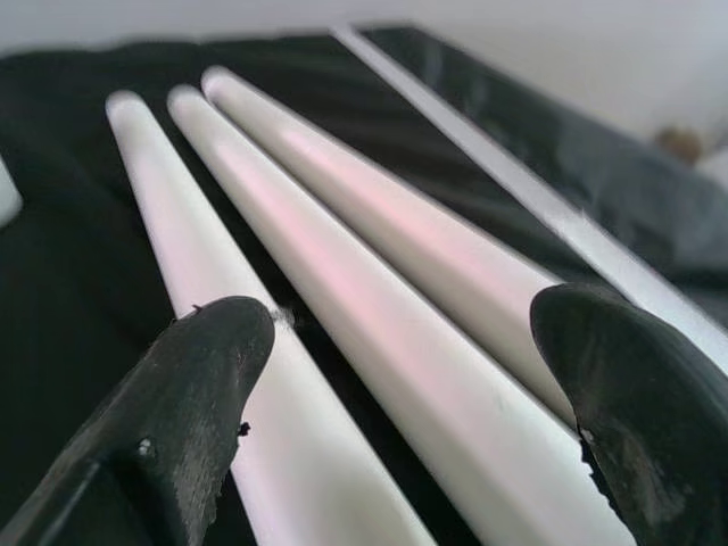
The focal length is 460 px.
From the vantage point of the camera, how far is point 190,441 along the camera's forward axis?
0.210ft

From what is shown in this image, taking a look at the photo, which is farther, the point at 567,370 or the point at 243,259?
the point at 243,259

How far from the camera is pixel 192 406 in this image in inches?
2.51

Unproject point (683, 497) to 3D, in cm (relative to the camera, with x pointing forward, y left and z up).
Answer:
(6.2, -4.3, -3.1)

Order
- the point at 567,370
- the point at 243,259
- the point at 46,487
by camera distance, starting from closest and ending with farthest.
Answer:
the point at 46,487 → the point at 567,370 → the point at 243,259

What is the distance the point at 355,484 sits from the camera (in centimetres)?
13.0

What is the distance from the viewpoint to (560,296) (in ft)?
0.304

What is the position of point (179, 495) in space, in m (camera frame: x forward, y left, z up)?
(0.061, 0.025, -0.031)

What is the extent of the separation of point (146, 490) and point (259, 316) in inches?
1.73

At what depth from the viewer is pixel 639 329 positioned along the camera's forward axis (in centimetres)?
7.0

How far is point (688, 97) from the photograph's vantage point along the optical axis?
2.634 ft

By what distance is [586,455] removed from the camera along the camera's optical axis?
9.1 centimetres

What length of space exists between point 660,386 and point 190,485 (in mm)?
68

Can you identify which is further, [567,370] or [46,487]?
[567,370]

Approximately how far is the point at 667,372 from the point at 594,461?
0.099 feet

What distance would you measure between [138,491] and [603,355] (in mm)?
72

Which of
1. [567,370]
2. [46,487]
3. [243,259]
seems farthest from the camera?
[243,259]

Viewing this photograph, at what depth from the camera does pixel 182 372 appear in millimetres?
65

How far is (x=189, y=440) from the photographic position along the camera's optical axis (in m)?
0.064

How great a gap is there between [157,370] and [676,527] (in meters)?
0.077

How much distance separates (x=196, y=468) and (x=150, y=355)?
0.061 ft

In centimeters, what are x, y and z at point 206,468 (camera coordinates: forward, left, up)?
(7.0, 2.4, -3.1)
